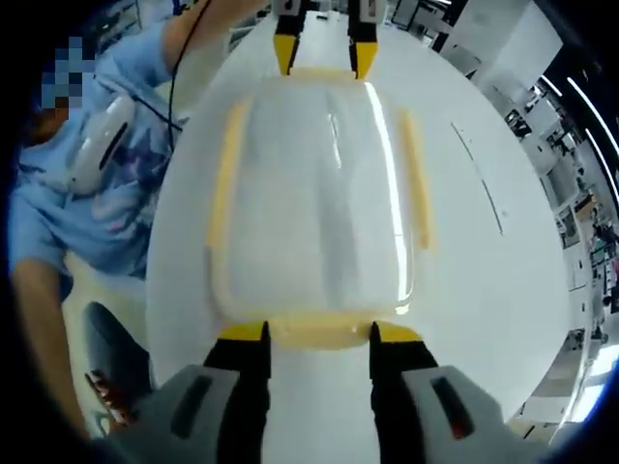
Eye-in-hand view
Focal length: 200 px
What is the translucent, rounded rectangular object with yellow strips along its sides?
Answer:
It looks like a plastic storage container with a lid and yellow side latches.
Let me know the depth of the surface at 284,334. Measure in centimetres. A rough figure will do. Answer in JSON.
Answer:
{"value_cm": 11}
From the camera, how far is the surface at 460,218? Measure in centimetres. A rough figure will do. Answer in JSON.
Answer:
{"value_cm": 27}
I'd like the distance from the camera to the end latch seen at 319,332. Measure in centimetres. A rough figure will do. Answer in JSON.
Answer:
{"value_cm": 11}
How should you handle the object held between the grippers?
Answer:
Keep it level and grip both ends evenly.
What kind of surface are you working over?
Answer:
You are working over a smooth white table in a brightly lit indoor workspace.
